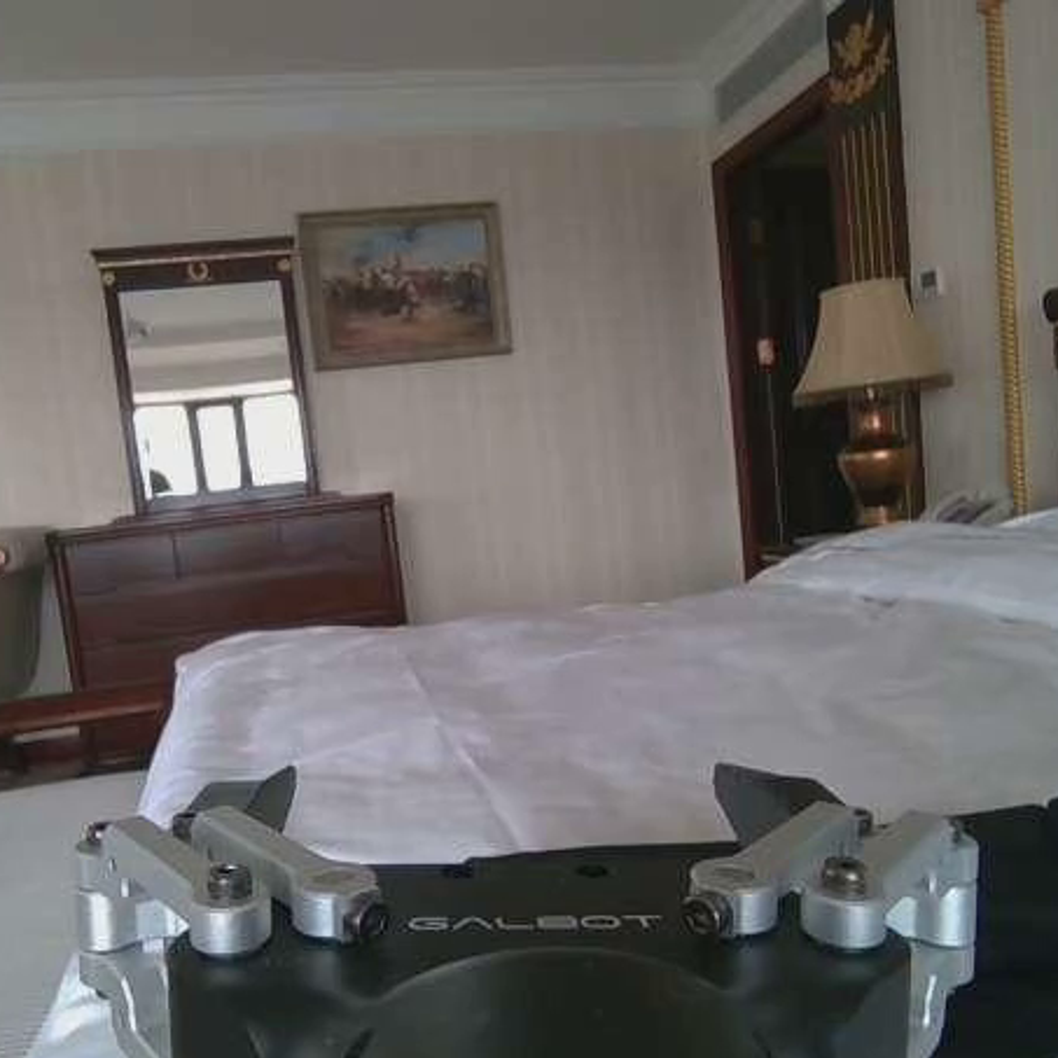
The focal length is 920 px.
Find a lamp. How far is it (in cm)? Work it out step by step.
Location: (869, 356)
Edge pixels: (823, 291), (913, 471)
Span in the image = √((913 - 823)² + (471 - 291)²) = 201 px
Physical span ≈ 58.8 cm
Distance = focal length · physical span / span in the image = 920 · 58.8 / 201 = 269.1 cm
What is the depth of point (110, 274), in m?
3.400
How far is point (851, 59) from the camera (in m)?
2.881
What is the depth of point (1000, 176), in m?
2.410
